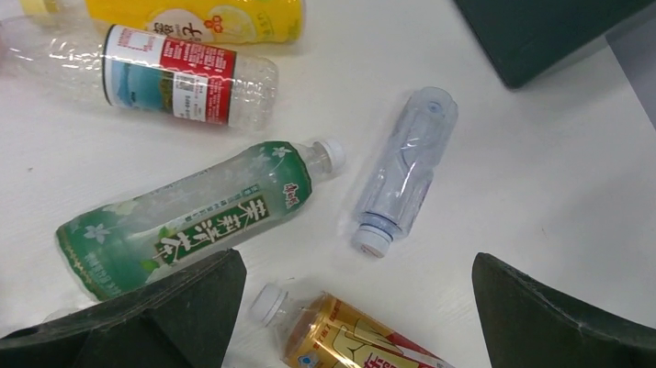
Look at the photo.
> Listing the gold-and-red bottle at x=369, y=356 and the green tea bottle at x=185, y=225 by position from left to right, someone accidentally reversed the order. Which ended up last, the green tea bottle at x=185, y=225 or the gold-and-red bottle at x=369, y=356?
The green tea bottle
> In a swap of the gold-and-red bottle at x=369, y=356 and the green tea bottle at x=185, y=225, is the green tea bottle at x=185, y=225's trip across the image toward the right or left?
Right
